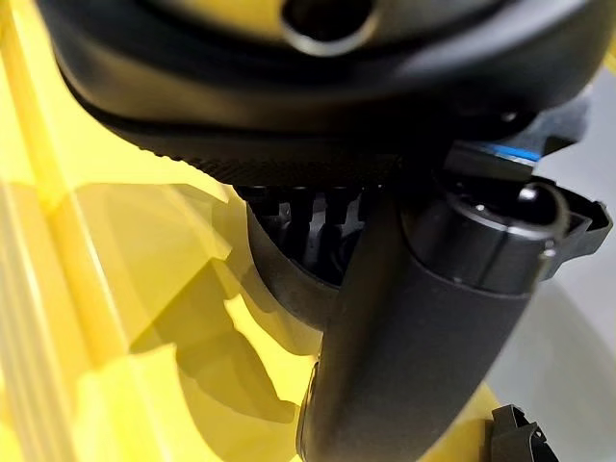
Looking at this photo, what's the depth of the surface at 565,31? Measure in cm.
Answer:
3.8cm
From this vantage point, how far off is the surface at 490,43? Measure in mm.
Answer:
41mm
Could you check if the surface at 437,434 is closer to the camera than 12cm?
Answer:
Yes
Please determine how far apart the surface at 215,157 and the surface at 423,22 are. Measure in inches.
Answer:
1.7in
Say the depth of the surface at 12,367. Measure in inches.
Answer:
3.8in
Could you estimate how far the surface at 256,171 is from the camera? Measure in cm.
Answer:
7.3cm
